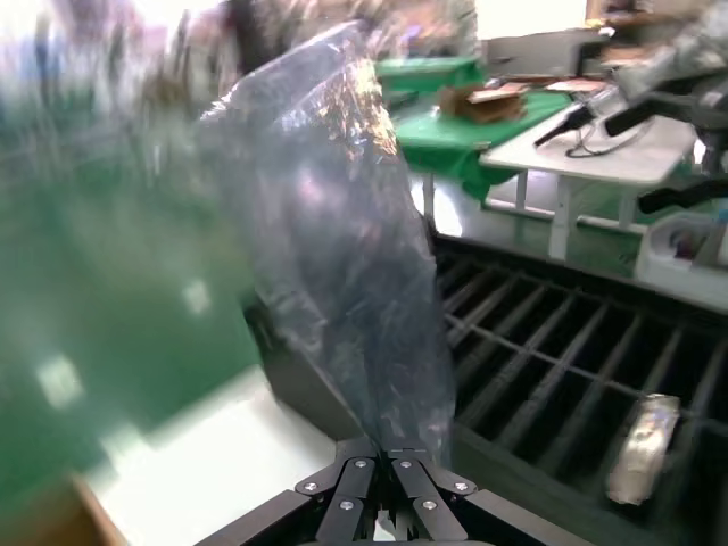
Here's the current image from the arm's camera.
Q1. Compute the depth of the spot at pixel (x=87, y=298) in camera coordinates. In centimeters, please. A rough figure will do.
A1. About 232 centimeters

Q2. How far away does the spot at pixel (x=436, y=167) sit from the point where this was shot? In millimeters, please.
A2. About 1738 millimeters

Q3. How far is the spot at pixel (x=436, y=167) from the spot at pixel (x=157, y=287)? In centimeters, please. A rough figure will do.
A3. About 159 centimeters

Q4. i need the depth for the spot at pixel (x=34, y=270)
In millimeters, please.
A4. About 2673 millimeters

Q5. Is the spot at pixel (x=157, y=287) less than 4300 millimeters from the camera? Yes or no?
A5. Yes

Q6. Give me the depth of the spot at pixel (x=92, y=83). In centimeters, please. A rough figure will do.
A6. About 543 centimeters

